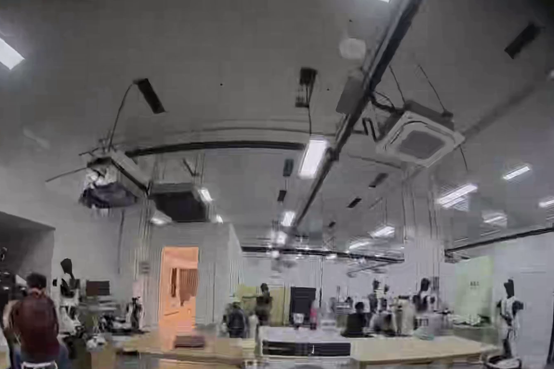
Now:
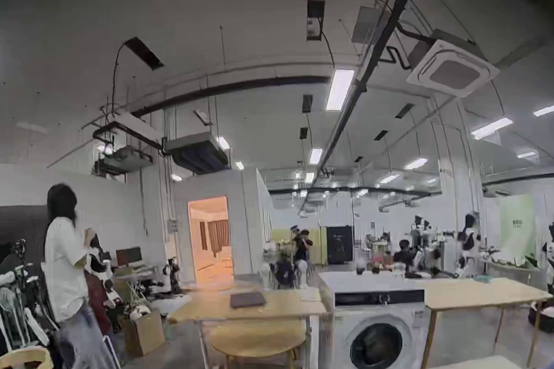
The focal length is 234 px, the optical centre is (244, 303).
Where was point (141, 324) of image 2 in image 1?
[95, 353]
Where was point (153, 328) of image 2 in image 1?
[106, 359]
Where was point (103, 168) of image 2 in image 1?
[90, 198]
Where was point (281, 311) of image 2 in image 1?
[216, 353]
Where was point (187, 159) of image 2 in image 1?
[168, 206]
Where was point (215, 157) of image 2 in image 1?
[195, 208]
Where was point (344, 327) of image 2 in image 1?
out of view
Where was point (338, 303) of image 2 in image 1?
[266, 351]
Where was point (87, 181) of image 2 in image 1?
[74, 208]
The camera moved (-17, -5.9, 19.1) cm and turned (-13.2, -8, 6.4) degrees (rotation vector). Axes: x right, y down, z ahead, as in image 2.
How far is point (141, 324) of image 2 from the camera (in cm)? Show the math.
Match in image 1: (95, 353)
Lens distortion: too large to triangulate
Depth ≈ 238.7 cm
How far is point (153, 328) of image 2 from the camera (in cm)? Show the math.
Match in image 1: (106, 359)
Lens distortion: too large to triangulate
Depth ≈ 257.6 cm
